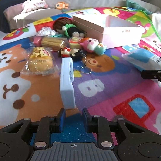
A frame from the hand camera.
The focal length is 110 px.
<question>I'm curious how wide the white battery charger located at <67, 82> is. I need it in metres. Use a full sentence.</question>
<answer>The white battery charger located at <67, 82> measures 0.017 m across.</answer>
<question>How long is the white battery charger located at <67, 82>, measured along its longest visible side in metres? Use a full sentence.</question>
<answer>The longest visible dimension of the white battery charger located at <67, 82> is 0.083 m.</answer>
